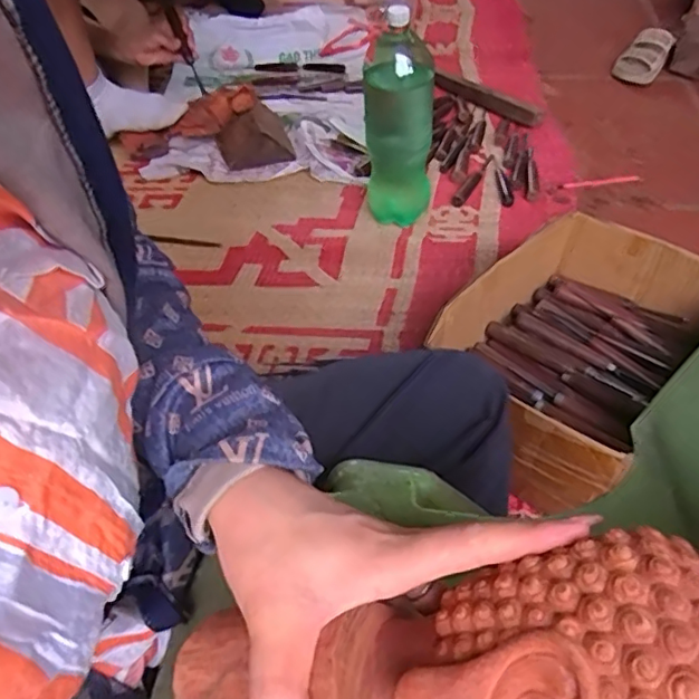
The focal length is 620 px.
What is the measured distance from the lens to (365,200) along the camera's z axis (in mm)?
1056

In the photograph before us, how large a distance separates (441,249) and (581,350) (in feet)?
1.031

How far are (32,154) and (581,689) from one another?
260 millimetres

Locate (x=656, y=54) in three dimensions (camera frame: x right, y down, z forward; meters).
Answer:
(0.649, -0.625, 1.314)

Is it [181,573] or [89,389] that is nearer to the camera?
[89,389]

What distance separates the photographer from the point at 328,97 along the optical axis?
1.316 m

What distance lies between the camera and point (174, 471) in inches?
11.10

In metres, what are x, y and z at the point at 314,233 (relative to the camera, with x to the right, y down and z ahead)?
(-0.058, -0.191, 1.025)

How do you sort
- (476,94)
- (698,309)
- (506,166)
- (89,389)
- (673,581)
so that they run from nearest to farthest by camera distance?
(673,581), (89,389), (698,309), (506,166), (476,94)

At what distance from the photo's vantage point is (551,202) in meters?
1.080

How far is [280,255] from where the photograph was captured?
0.996m

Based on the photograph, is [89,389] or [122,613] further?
[122,613]

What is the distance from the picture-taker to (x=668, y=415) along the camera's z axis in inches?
12.90

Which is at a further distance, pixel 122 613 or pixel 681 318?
pixel 681 318

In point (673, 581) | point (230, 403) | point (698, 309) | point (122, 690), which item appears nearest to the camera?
point (673, 581)

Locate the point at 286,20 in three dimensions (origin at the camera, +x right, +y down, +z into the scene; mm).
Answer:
(-146, -760, 1432)

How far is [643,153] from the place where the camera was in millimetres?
1220

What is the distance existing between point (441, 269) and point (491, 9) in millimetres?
1006

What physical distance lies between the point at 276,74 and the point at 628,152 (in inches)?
30.26

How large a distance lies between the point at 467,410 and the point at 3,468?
377mm

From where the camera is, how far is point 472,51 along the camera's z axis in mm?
1488

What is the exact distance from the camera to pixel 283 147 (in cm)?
115.8

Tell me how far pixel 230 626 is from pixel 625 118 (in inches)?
52.46
